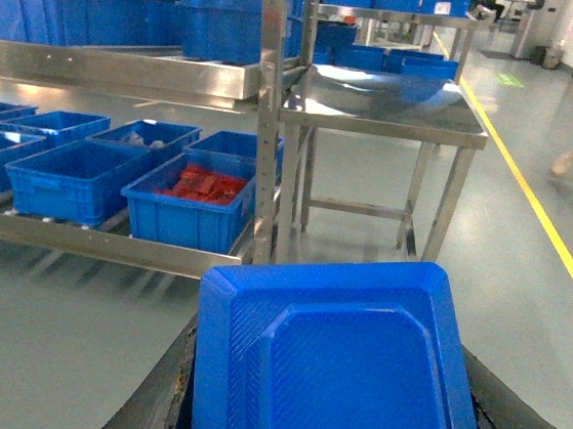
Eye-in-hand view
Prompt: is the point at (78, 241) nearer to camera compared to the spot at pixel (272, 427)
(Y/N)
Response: N.

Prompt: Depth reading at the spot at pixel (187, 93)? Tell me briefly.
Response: 40.0 inches.

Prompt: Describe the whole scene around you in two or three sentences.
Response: I'm in an indoor work area with a shiny grey floor and a yellow line running along the right side. Ahead are a bare-topped metal table and a metal rack with blue bins, one of which has red items in it. A smooth blue object is close to my camera at the bottom of the view.

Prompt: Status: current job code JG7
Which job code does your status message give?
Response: Job code JG7

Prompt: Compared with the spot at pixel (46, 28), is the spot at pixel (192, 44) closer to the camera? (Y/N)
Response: N.

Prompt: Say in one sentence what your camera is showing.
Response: A blue object fills the bottom of the view, in front of a metal table and a metal rack holding blue bins on a grey floor.

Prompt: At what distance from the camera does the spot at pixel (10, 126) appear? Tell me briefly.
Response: Approximately 71.5 inches.

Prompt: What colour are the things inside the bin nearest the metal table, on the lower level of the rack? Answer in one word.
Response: Red

